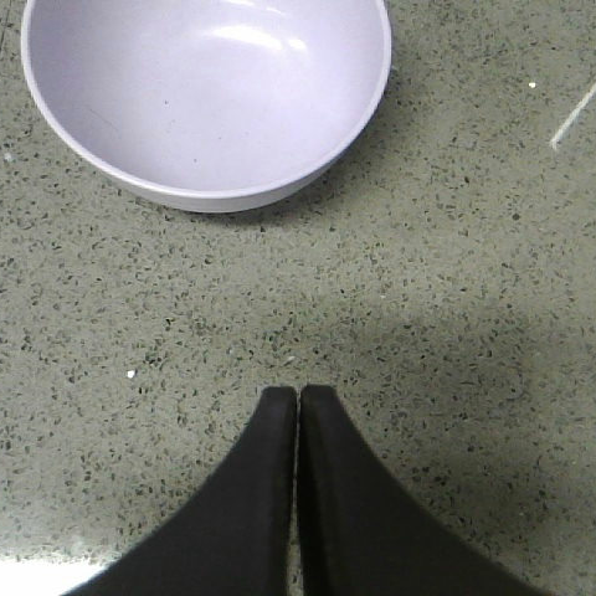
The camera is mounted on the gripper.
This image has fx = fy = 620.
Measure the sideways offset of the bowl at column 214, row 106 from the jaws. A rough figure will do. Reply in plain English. For the fingers to line up with the bowl at column 214, row 106, the hand should shift 4 cm to the left.
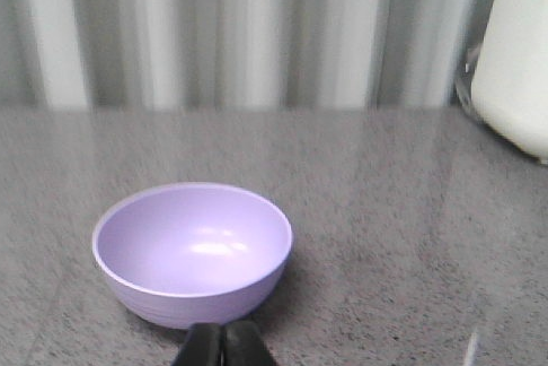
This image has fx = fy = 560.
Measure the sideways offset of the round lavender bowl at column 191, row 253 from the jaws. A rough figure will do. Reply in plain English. For the fingers to line up with the round lavender bowl at column 191, row 253, the hand should shift 2 cm to the left.
